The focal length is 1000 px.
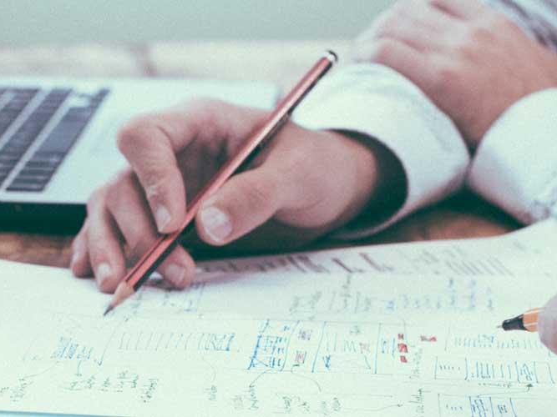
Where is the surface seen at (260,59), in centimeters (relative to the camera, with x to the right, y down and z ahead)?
(-2, -16, 109)

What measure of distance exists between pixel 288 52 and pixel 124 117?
1.10 feet

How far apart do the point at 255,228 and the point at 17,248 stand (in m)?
0.15

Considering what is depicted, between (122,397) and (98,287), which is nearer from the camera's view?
(122,397)

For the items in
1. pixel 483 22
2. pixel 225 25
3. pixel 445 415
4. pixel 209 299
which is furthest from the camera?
pixel 225 25

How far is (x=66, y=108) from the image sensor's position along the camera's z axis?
839mm

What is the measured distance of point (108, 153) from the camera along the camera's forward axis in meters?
0.73

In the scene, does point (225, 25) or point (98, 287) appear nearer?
point (98, 287)

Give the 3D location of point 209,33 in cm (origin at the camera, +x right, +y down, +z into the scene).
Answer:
(-12, -29, 169)

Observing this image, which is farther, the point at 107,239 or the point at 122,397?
the point at 107,239

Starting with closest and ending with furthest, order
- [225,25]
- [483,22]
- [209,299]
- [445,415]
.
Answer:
[445,415], [209,299], [483,22], [225,25]

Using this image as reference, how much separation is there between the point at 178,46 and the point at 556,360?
2.41ft

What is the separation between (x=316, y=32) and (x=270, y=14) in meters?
0.08

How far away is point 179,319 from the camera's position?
0.52m

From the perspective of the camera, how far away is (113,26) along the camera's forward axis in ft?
5.50

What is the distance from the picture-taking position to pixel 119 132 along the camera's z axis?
0.56m

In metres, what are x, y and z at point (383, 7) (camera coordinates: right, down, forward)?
(0.16, -0.32, 1.64)

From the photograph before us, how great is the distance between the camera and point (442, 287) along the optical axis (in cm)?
56

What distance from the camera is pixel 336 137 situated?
0.66m

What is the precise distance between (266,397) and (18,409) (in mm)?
108

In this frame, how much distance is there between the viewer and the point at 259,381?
0.45 metres

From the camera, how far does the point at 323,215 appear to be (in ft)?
2.06

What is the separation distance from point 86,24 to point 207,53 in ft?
2.09
